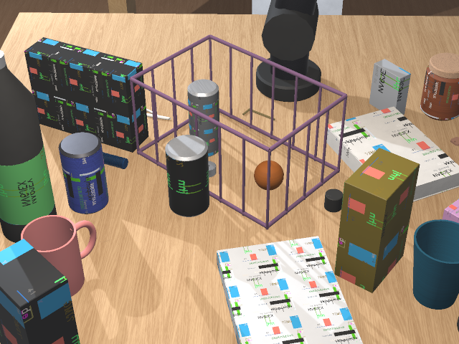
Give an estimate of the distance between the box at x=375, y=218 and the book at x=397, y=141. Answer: roughly 0.35 metres
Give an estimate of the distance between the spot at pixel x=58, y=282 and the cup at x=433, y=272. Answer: roughly 0.49 metres
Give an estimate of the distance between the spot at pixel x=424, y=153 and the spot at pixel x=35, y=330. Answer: roughly 0.73 metres
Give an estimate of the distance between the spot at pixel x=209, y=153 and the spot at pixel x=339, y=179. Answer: roughly 0.23 metres
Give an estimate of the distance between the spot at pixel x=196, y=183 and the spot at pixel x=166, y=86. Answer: roughly 0.41 metres
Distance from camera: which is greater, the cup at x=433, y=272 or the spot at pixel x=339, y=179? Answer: the spot at pixel x=339, y=179
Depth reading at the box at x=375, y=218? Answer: roughly 1.06 metres
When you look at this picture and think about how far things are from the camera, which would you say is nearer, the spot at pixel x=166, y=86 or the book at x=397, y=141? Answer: the book at x=397, y=141
